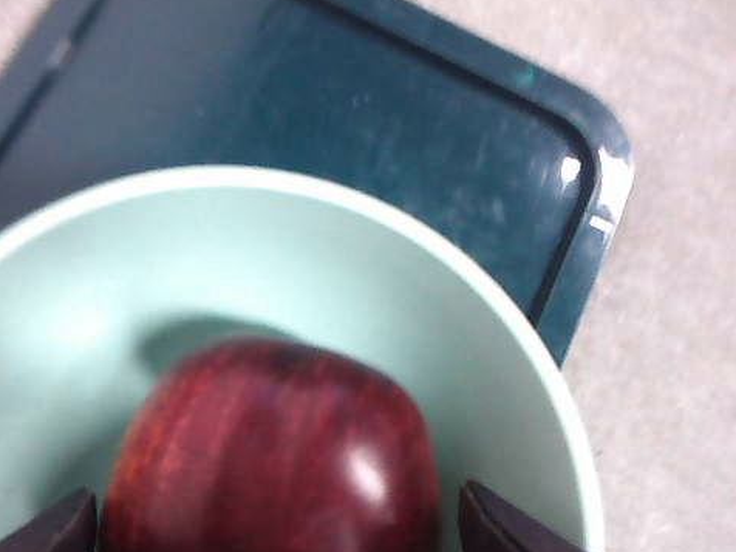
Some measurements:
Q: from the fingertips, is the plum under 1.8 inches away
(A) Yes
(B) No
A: A
